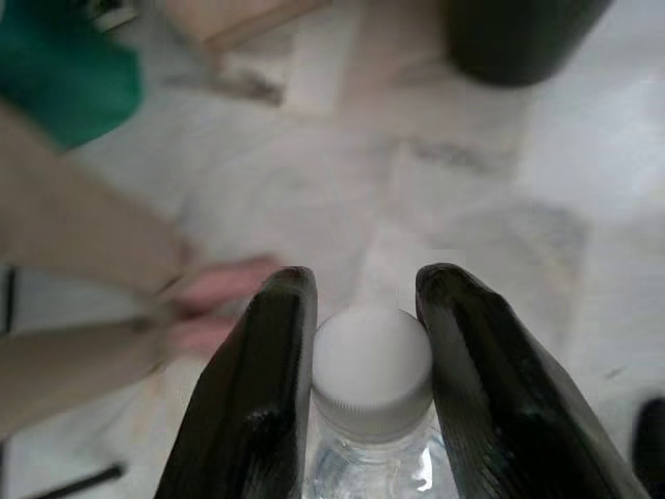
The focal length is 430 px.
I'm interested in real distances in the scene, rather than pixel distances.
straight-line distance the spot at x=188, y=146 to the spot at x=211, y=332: 38.6 cm.
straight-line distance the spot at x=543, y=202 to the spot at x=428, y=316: 68.6 cm.
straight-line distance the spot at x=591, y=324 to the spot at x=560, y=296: 5.8 cm.
